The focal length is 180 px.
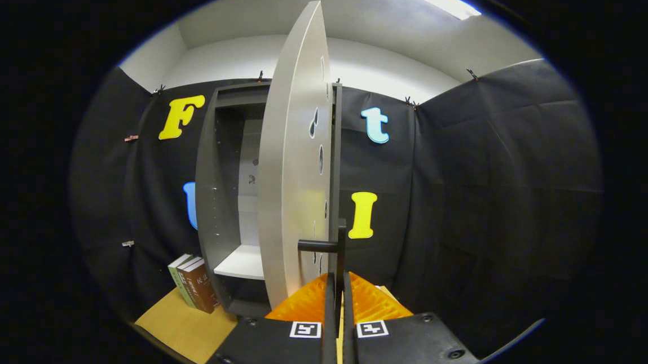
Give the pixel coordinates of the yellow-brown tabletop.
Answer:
(181,326)

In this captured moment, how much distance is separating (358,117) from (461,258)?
3.747 feet

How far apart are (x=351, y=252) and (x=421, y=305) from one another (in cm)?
70.4

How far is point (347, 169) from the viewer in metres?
1.117

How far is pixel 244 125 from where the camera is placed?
0.717m

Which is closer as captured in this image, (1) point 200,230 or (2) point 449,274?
(1) point 200,230

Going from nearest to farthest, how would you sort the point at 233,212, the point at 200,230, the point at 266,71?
the point at 200,230 < the point at 233,212 < the point at 266,71

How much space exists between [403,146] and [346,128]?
441mm

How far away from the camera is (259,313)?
0.432 m

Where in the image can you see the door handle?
(329, 245)

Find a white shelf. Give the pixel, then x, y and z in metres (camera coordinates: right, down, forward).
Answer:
(243, 262), at (-0.276, 0.303, 0.523)

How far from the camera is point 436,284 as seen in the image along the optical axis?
2.630ft

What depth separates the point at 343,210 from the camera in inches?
43.78

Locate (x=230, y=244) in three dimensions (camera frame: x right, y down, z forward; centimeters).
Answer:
(-36.0, 26.2, 60.4)

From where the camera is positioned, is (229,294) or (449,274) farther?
(449,274)

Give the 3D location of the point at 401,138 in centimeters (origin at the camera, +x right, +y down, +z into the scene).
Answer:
(54.5, -36.7, 120.4)

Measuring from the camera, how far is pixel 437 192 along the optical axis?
0.978 metres

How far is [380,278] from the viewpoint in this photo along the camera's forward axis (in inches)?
46.00

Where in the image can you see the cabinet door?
(291, 172)

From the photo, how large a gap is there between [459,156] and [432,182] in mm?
295

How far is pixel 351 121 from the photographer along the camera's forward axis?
3.672 ft
